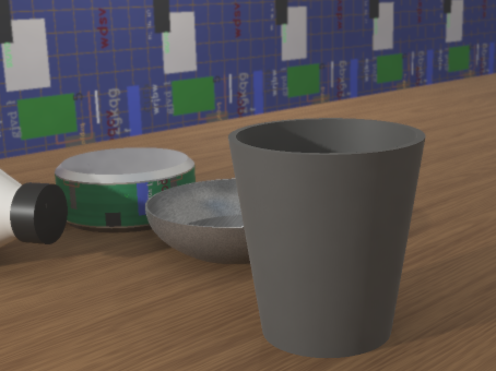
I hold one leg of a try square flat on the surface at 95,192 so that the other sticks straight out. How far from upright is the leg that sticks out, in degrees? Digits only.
90

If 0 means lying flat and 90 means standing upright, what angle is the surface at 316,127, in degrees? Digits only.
82

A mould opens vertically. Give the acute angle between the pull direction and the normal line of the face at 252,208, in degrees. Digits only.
82

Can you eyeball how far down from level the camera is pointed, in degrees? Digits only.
14

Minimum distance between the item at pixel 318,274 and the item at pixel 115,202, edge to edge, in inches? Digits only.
5.4

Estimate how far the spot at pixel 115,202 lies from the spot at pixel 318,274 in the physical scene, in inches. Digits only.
7.8

